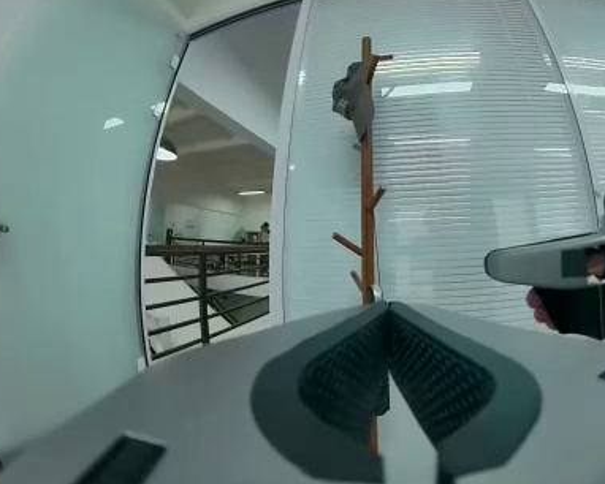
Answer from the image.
<question>Does the photo show a stand? Reply YES or NO.</question>
<answer>YES</answer>
